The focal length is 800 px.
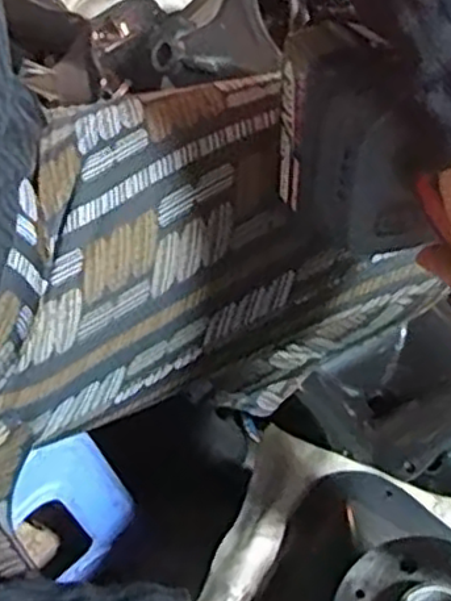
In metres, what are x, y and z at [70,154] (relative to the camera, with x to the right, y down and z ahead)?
(-0.093, -0.088, 0.485)

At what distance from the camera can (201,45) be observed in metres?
0.85

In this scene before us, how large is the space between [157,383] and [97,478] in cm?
15.6

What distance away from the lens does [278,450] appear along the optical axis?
21.11 inches

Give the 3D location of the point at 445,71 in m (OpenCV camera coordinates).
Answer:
(0.080, -0.084, 0.290)

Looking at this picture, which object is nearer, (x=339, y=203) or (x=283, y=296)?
(x=339, y=203)

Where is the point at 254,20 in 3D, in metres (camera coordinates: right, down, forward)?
(0.031, -0.298, 0.847)

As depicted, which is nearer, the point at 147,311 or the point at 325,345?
the point at 147,311

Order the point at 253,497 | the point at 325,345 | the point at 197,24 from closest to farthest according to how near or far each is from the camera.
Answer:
the point at 253,497
the point at 325,345
the point at 197,24

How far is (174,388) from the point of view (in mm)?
528

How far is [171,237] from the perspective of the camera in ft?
1.57

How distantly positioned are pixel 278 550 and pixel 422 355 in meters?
0.32

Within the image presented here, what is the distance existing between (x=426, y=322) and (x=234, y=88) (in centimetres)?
35.0

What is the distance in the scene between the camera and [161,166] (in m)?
0.48

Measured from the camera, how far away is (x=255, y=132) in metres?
0.48

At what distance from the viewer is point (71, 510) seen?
1.992 ft

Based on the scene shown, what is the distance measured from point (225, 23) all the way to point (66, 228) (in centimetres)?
46.8

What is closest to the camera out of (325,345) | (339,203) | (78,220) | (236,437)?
(339,203)

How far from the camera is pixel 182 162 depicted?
1.570 ft

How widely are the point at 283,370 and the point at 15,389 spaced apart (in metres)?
0.24

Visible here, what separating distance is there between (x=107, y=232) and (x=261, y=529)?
0.20 m

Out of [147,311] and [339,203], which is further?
[147,311]

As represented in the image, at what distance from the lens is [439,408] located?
2.430 ft
